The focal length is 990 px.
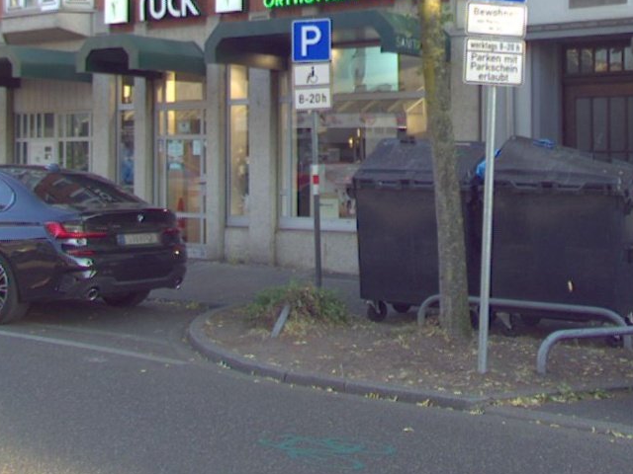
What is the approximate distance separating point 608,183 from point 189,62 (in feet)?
25.2

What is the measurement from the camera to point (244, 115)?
540 inches

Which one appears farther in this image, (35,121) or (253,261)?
(35,121)

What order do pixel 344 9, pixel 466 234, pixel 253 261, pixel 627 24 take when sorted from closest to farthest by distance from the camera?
pixel 466 234, pixel 627 24, pixel 344 9, pixel 253 261

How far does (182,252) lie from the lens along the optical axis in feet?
31.7

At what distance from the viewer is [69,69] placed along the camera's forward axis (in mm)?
14345

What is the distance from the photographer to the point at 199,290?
449 inches

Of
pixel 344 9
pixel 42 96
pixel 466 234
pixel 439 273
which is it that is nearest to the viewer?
pixel 466 234

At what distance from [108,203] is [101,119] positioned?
18.4 feet

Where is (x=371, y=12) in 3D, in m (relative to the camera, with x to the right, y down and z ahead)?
(0.58, -2.31, 10.26)

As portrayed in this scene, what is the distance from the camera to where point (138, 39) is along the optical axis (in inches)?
492

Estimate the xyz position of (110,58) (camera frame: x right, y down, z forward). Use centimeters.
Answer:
(-276, -231, 1310)

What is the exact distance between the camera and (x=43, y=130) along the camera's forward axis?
1555 cm

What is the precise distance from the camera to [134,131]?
1514 cm

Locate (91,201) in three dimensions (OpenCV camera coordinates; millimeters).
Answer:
(-2090, -325, 9282)

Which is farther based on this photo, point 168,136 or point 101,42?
point 168,136

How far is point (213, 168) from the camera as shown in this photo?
1335 centimetres

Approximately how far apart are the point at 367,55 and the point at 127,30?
5586 millimetres

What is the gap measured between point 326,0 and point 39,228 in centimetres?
487

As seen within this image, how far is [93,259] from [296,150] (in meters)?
4.99

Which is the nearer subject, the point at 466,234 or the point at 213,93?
the point at 466,234

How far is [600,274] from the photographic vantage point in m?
7.82

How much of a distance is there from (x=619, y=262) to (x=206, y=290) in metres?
5.21
